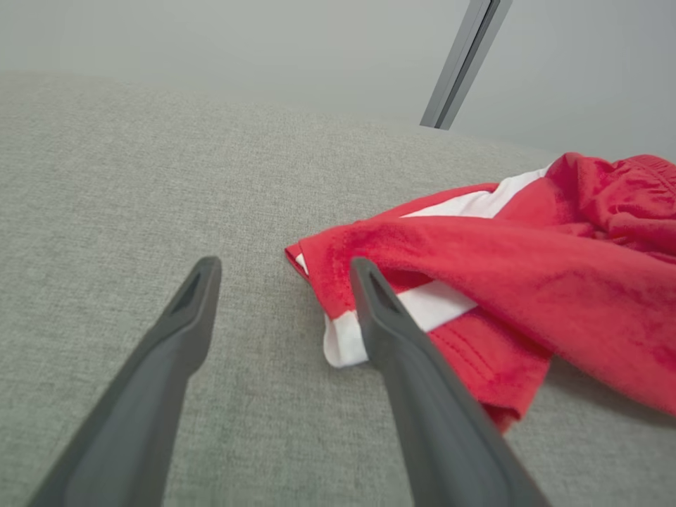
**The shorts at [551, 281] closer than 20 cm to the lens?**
yes

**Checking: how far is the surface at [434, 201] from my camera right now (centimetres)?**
About 21.6 cm.

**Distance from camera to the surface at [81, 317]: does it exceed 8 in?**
no

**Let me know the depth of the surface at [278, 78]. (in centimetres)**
Depth: 58.8 cm.

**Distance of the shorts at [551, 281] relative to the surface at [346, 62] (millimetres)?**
It's about 551 mm.

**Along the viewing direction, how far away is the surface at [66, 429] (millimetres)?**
Roughly 102 mm from the viewpoint.

